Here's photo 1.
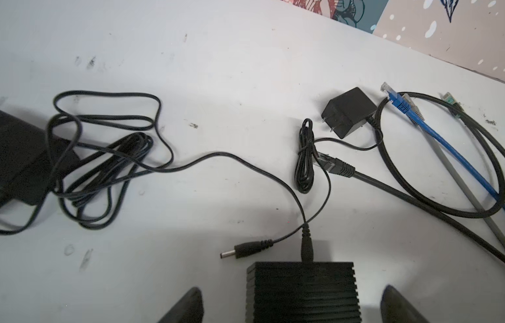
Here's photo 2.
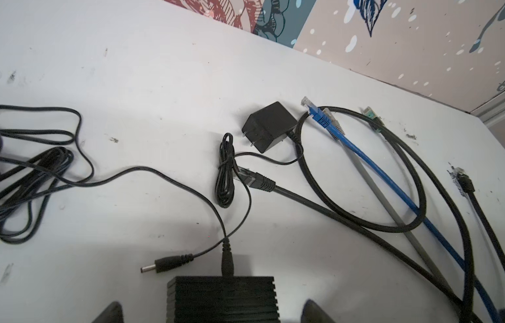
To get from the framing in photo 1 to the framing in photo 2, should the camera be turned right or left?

right

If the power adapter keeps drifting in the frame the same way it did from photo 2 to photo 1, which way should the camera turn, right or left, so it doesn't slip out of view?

right

